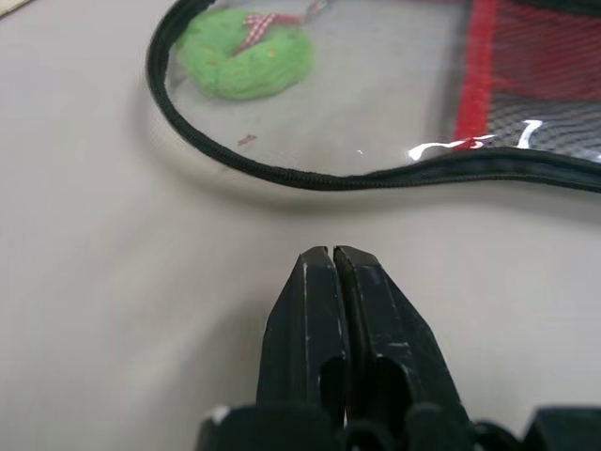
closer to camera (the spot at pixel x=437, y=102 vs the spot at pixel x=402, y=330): the spot at pixel x=402, y=330
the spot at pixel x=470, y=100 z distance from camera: 14.4 cm
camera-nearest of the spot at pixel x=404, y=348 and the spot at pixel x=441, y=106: the spot at pixel x=404, y=348
